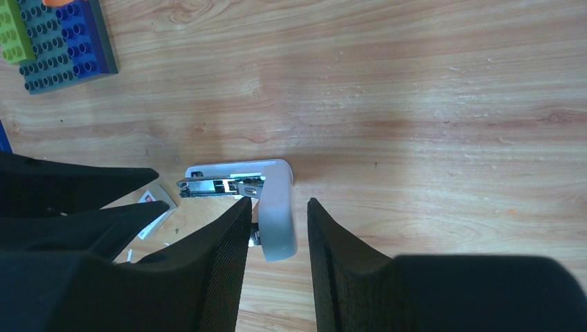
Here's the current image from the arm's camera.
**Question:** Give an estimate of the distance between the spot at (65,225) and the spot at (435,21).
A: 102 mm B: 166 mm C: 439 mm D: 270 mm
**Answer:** D

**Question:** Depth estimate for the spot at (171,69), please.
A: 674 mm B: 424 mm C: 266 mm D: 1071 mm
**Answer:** C

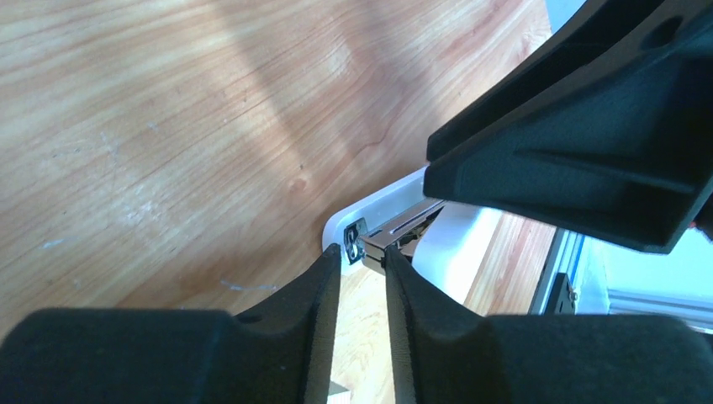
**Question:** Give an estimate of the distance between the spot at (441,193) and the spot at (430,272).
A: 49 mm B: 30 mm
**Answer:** B

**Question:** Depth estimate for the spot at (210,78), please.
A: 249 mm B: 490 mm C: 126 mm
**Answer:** C

